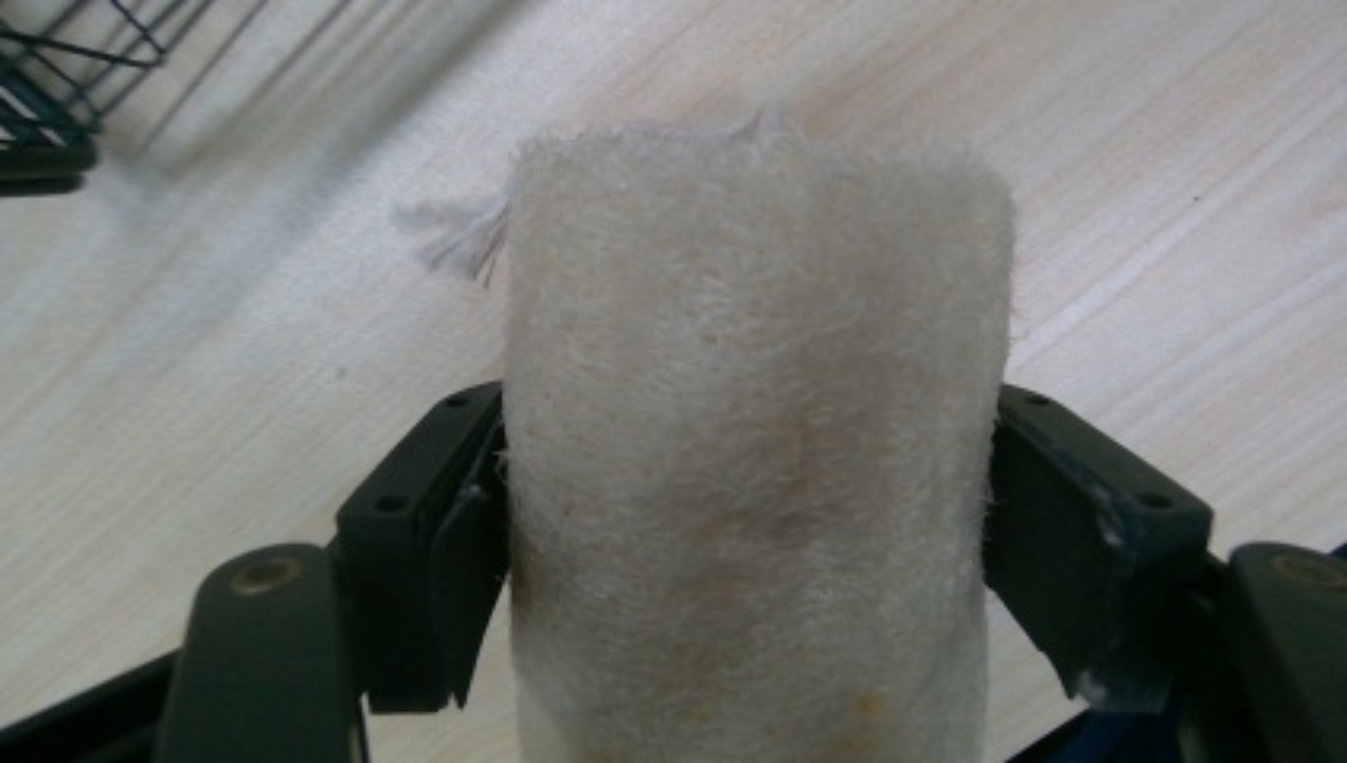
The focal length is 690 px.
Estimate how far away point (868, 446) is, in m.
0.07
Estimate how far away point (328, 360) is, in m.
0.12
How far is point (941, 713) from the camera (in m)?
0.08
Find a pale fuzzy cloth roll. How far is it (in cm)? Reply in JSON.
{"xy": [760, 278], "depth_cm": 6.7}
